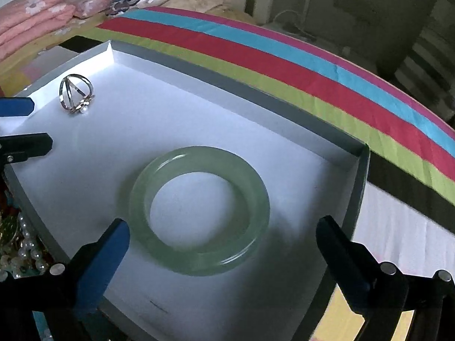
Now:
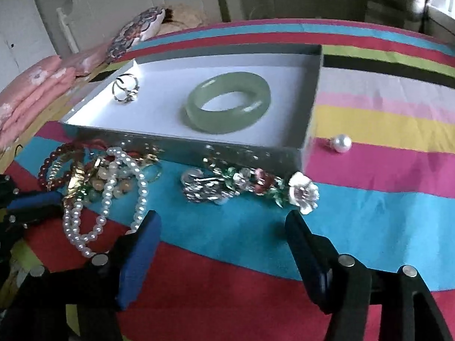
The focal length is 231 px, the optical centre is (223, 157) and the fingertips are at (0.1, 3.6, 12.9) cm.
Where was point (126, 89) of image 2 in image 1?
[74, 97]
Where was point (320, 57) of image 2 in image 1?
[362, 163]
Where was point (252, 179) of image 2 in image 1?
out of view
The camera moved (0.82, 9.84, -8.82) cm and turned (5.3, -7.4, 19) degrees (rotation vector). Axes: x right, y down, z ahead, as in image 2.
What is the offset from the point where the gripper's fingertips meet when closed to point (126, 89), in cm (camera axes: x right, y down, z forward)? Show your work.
In image 1: (74, 97)
Lens distortion: too large to triangulate
Depth by eye: about 28.2 cm
Right of the camera: about -13.1 cm
Down from the camera: about -9.2 cm
Offset = (right, down, depth) - fingertips = (-13.1, -9.2, 28.2) - (0.1, 3.6, 12.9) = (-13.2, -12.8, 15.3) cm
If I closed now, would that point be between the fingertips? no
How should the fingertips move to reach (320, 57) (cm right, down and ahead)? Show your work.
In image 1: (362, 163)
Lens distortion: too large to triangulate
Depth by eye: about 23.0 cm
Right of the camera: about 11.2 cm
Down from the camera: about -11.5 cm
Offset = (right, down, depth) - fingertips = (11.2, -11.5, 23.0) - (0.1, 3.6, 12.9) = (11.1, -15.1, 10.1) cm
If I closed now, would that point be between the fingertips? no
